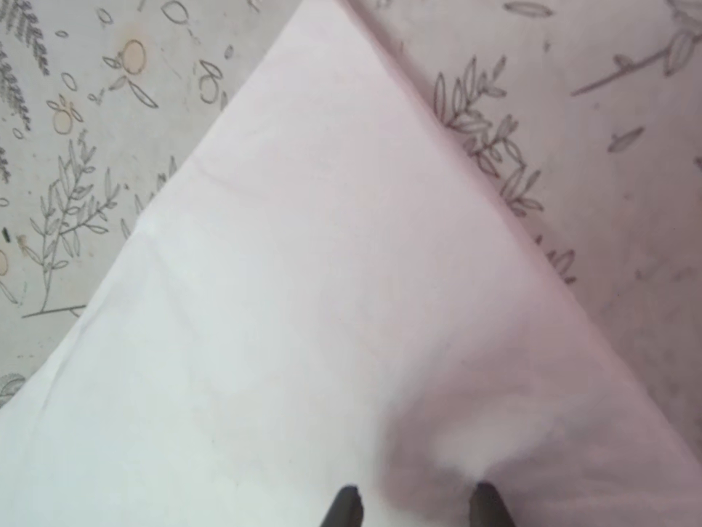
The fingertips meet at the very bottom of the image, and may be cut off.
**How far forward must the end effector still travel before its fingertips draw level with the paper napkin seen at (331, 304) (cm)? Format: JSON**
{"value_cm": 2.7}

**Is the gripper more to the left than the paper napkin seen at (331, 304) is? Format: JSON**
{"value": false}

